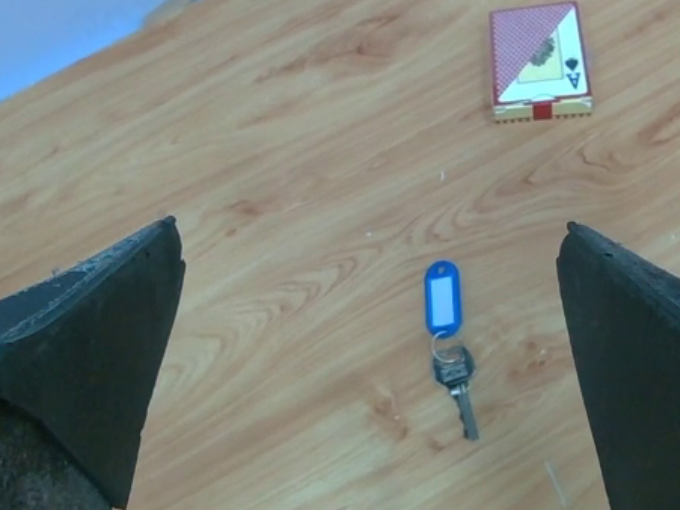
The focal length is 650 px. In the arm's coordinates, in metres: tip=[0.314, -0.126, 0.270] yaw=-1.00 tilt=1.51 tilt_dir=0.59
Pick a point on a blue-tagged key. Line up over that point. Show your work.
Blue-tagged key: pixel (442, 273)
Spot straight below the gripper: (491, 455)
Gap right in the picture ≈ -0.019 m
Gap up in the picture ≈ 0.105 m
Picture right, in the arm's axes = (cos(yaw), sin(yaw)) = (cos(-1.00), sin(-1.00)) = (0.540, -0.841)
Picture up, in the arm's axes = (-sin(yaw), cos(yaw)) = (0.841, 0.540)
Move = gap right × picture right + gap up × picture up = -0.019 × (0.540, -0.841) + 0.105 × (0.841, 0.540) = (0.078, 0.073) m
New position = tip + move = (0.314, -0.126) + (0.078, 0.073) = (0.392, -0.053) m
Distance to move = √(0.078² + 0.073²) = 0.107 m
Lined up already (within 0.02 m)? 0.107 ≥ 0.02, so no
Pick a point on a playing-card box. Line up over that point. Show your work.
Playing-card box: pixel (536, 33)
Spot straight below the gripper: (491, 455)
Gap right in the picture ≈ 0.062 m
Gap up in the picture ≈ 0.275 m
Picture right, in the arm's axes = (cos(yaw), sin(yaw)) = (cos(-1.00), sin(-1.00)) = (0.540, -0.841)
Picture up, in the arm's axes = (-sin(yaw), cos(yaw)) = (0.841, 0.540)
Move = gap right × picture right + gap up × picture up = 0.062 × (0.540, -0.841) + 0.275 × (0.841, 0.540) = (0.265, 0.096) m
New position = tip + move = (0.314, -0.126) + (0.265, 0.096) = (0.579, -0.030) m
Distance to move = √(0.265² + 0.096²) = 0.282 m
Lined up already (within 0.02 m)? 0.282 ≥ 0.02, so no
